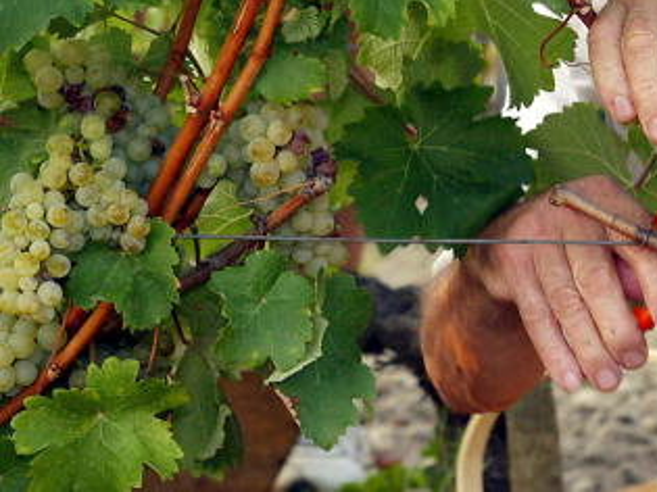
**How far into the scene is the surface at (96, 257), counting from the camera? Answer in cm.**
153.3cm or so.

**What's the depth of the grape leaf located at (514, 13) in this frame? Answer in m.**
Roughly 1.653m from the viewpoint.

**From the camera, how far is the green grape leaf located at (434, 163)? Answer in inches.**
It's 64.8in away.

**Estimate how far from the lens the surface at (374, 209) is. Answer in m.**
I'd estimate 1.626m.

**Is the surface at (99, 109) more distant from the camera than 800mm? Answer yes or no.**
Yes

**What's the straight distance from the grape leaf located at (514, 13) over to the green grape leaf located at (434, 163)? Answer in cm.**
roughly 10.9cm

